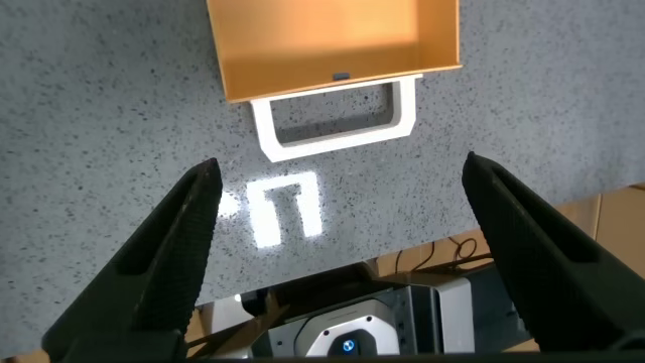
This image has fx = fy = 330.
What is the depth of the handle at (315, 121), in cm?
29.9
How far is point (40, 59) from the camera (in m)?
0.243
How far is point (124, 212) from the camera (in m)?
0.286
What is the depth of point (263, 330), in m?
0.410
